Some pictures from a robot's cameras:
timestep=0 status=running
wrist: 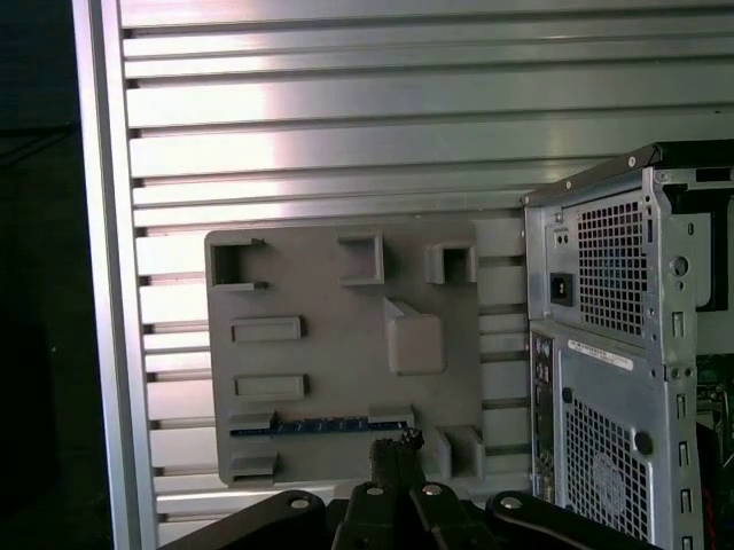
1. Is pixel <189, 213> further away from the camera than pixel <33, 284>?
No.
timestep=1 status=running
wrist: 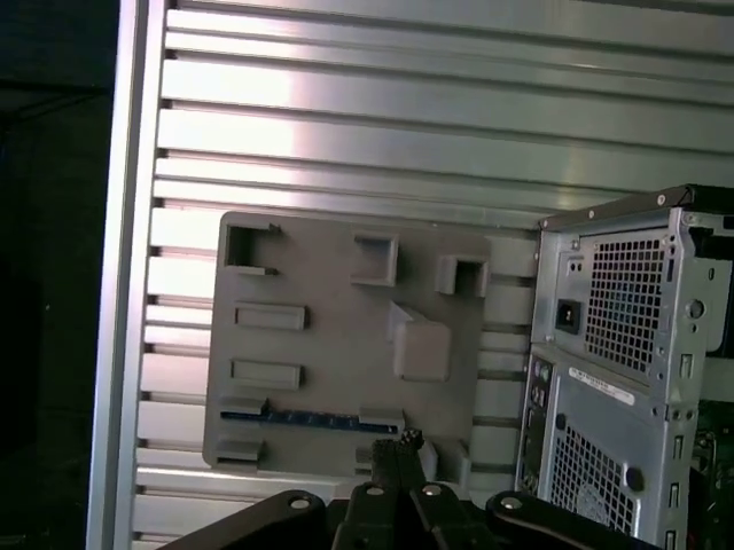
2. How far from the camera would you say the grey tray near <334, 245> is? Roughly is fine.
It's roughly 362 millimetres from the lens.
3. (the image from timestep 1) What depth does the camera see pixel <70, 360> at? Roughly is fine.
Looks like 1139 millimetres.
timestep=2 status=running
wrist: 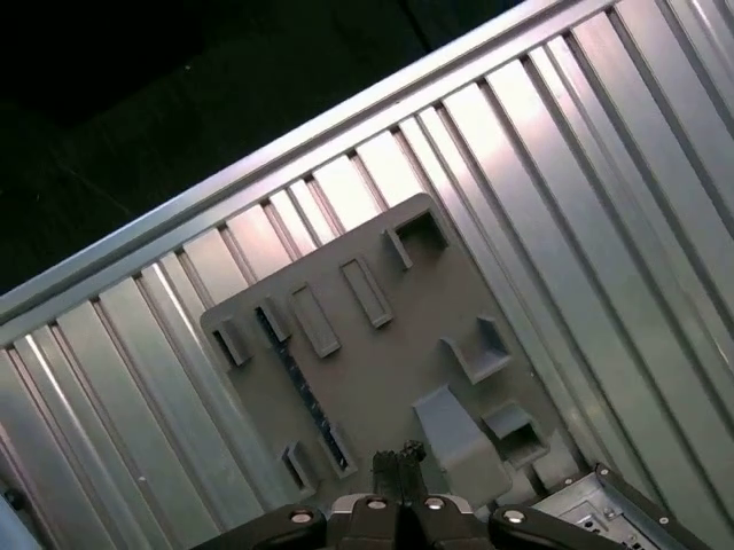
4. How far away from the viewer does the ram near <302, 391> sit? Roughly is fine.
335 millimetres, roughly.
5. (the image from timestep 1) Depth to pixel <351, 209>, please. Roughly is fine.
Roughly 367 millimetres.
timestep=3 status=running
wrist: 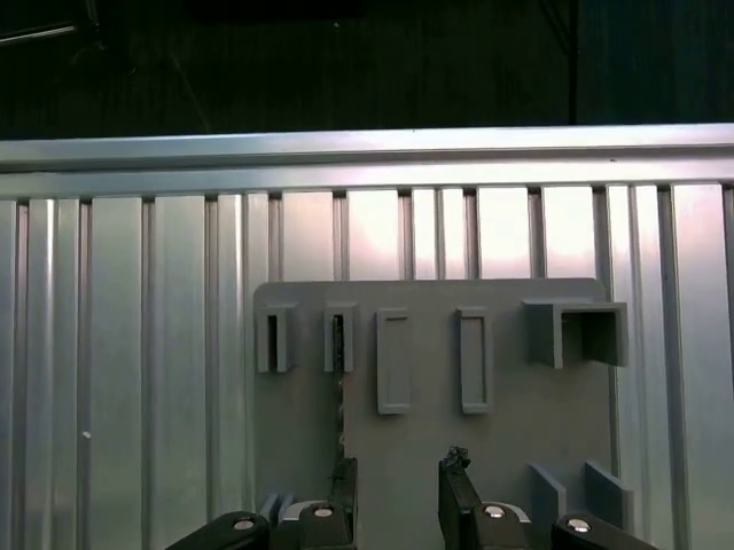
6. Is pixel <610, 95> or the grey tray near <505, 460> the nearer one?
The grey tray near <505, 460> is closer.
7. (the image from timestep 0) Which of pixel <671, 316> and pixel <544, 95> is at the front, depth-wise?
That would be pixel <671, 316>.
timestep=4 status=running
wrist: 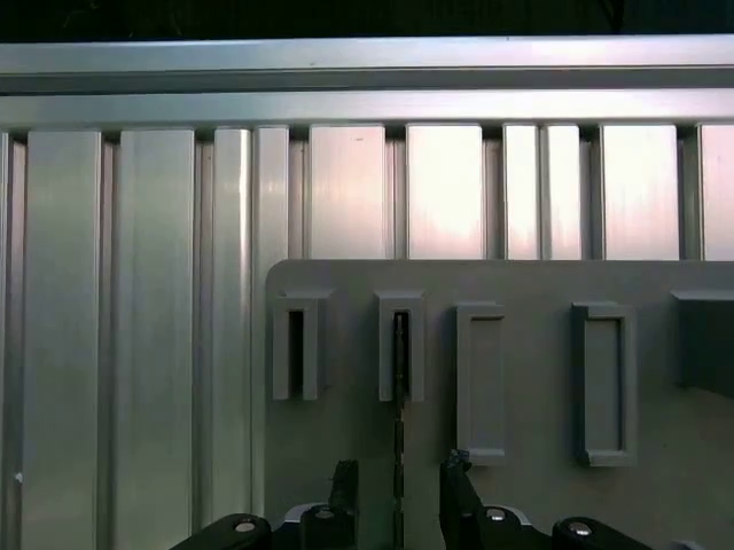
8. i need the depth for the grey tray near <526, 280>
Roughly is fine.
That's 176 millimetres.
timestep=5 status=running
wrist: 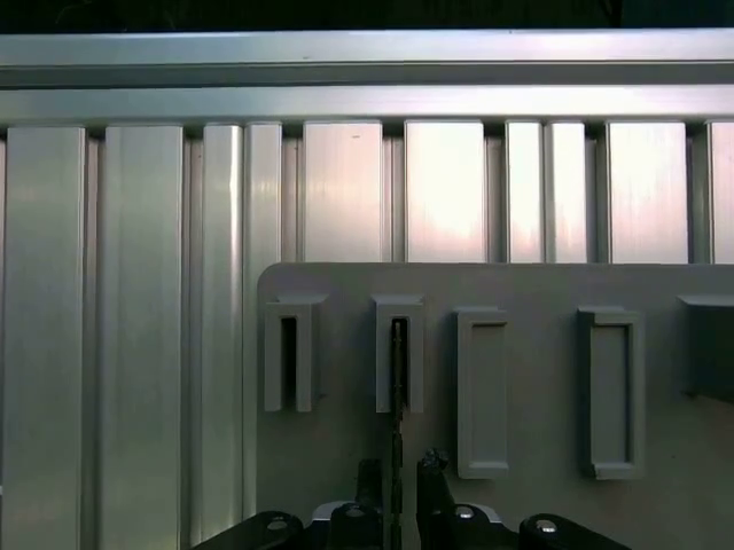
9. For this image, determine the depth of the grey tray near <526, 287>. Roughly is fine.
Somewhere near 168 millimetres.
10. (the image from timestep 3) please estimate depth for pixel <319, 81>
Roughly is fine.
1071 millimetres.
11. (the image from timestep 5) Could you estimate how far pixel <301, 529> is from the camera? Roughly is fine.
Approximately 102 millimetres.
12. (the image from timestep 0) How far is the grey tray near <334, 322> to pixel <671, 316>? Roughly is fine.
229 millimetres or so.
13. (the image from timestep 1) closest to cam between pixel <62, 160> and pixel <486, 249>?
Pixel <486, 249> is closest.
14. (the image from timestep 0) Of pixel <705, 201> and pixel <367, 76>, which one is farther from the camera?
Pixel <367, 76>, I'd say.
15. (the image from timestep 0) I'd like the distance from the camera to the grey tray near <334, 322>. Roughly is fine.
364 millimetres from the camera.
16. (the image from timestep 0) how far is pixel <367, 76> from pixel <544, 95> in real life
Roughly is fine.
That's roughly 145 millimetres.
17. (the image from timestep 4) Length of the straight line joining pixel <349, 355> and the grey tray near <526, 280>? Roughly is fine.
approx 75 millimetres
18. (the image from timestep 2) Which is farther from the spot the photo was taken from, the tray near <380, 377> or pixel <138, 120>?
The farther one is pixel <138, 120>.
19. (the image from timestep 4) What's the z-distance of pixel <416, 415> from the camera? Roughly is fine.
About 175 millimetres.
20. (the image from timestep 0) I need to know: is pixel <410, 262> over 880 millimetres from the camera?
No.
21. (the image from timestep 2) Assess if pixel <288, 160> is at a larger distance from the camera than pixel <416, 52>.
No.
